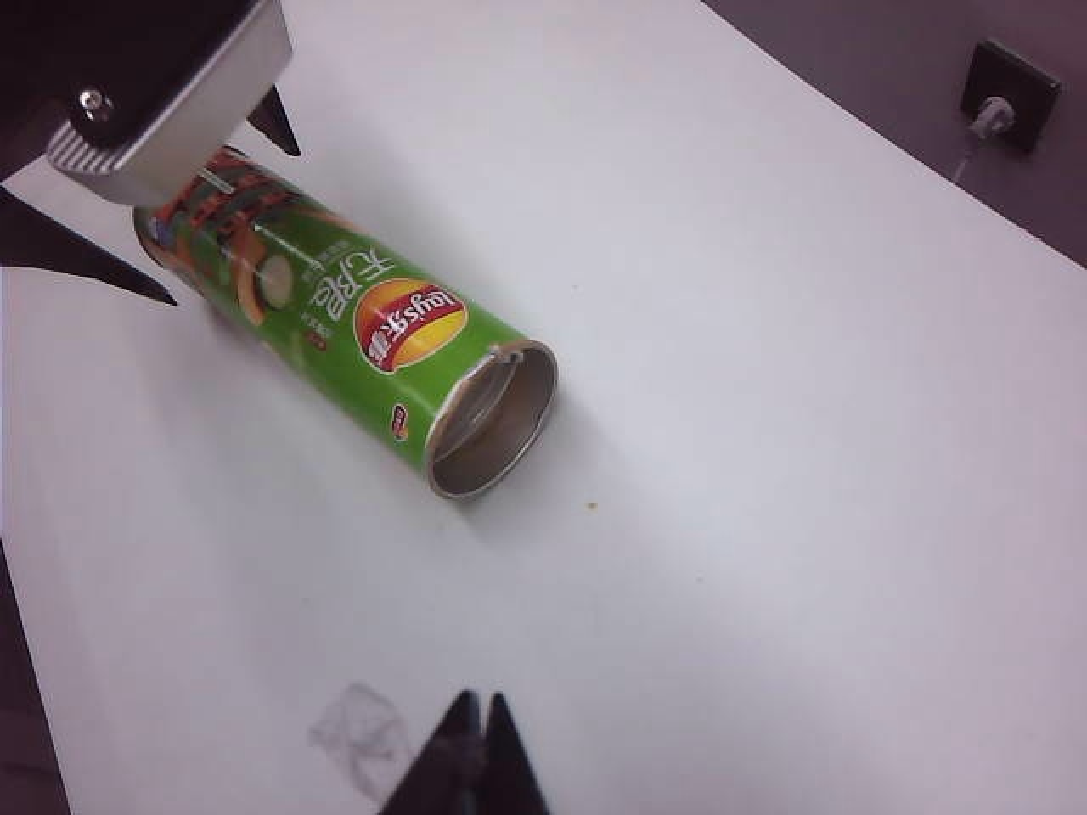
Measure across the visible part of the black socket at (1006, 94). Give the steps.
Physical size ~ 8.8 cm
Endpoints: (969, 72), (1046, 118)
Size in the image = sqrt((1046 - 969)**2 + (118 - 72)**2) = 90 px
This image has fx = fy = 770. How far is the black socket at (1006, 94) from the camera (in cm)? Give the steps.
Depth = focal length * physical size / size in the image = 770 * 8.8 / 90 = 75.3 cm
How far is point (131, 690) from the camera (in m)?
0.321
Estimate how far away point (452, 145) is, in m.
0.428
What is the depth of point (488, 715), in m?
0.289
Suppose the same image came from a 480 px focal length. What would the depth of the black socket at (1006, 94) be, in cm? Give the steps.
Depth = focal length * physical size / size in the image = 480 * 8.8 / 90 = 46.9 cm
